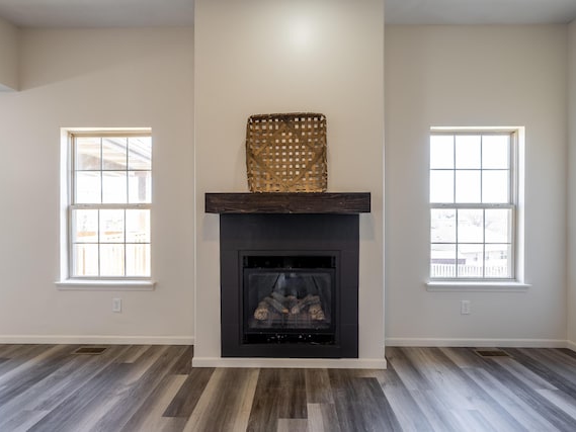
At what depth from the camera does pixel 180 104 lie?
3.16m

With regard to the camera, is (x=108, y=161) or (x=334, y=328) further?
(x=108, y=161)

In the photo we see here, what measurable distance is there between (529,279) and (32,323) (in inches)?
182

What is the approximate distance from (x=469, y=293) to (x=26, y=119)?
4.40m

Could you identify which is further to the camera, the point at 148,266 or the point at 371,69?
the point at 148,266

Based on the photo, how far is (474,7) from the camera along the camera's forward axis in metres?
2.84

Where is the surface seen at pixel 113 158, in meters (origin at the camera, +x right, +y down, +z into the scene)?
(-1.69, -0.56, 3.33)

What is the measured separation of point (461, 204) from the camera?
3206 mm

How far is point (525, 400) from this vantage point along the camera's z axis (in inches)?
87.3

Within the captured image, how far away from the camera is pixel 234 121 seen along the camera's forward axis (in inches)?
106

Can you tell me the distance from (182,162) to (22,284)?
75.0 inches

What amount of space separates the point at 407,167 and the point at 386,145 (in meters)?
0.28

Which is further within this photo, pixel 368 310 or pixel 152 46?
pixel 152 46

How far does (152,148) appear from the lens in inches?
125

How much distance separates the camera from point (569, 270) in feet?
10.1

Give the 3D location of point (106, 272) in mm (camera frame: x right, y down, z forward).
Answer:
(-1756, 549, 3328)

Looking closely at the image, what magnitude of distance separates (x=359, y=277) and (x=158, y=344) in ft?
6.42

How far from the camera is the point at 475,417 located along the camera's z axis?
2.03 meters

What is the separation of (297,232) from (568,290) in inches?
101

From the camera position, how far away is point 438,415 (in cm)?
204

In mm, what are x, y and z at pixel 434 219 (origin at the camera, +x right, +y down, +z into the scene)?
(1385, 29, 3228)
